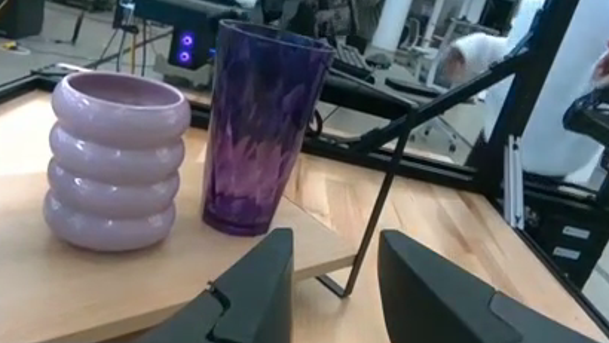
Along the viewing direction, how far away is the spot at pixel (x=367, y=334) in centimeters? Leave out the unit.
42.3
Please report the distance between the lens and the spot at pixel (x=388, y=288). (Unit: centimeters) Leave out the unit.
9.8
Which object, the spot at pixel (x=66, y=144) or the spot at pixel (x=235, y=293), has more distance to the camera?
spot at pixel (x=66, y=144)
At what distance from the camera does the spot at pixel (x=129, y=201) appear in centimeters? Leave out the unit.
31.4
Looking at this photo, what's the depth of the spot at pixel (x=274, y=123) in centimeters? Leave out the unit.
36.3
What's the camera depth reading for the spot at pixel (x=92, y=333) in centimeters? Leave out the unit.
26.9
